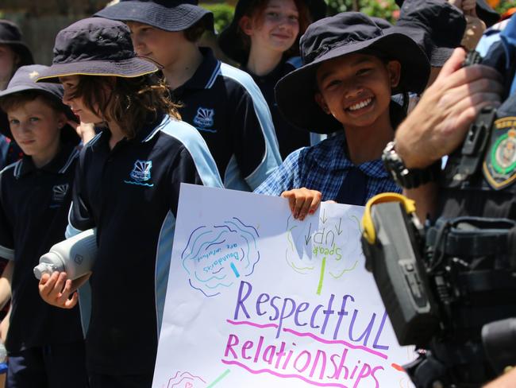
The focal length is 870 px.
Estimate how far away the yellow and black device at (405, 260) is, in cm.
200.0
